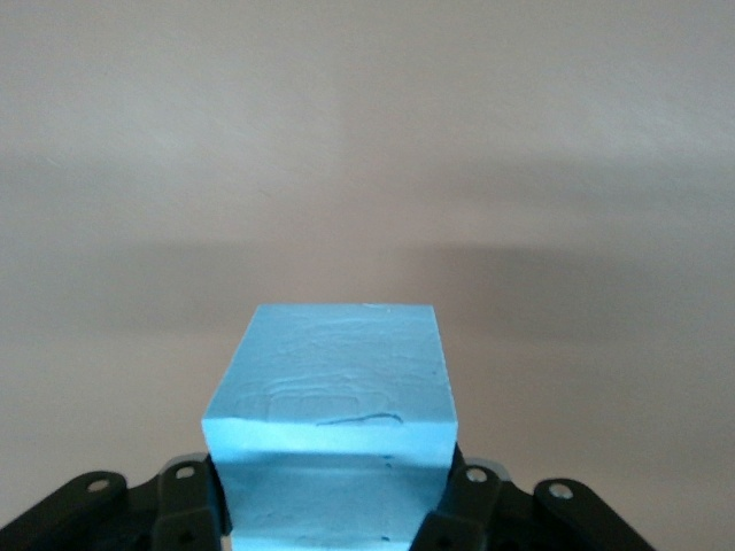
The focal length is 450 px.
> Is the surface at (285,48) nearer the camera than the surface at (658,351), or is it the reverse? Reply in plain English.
Of the surface at (658,351) and the surface at (285,48), the one nearer the lens is the surface at (285,48).
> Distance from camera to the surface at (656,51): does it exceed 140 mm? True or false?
True.
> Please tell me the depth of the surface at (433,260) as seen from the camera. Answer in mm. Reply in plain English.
The distance between the camera and the surface at (433,260) comes out to 351 mm.
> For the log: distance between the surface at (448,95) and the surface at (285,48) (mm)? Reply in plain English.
The vector from the surface at (448,95) to the surface at (285,48) has a length of 121 mm.
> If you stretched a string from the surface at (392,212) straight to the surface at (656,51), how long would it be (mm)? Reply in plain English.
The segment joining the surface at (392,212) and the surface at (656,51) has a length of 214 mm.
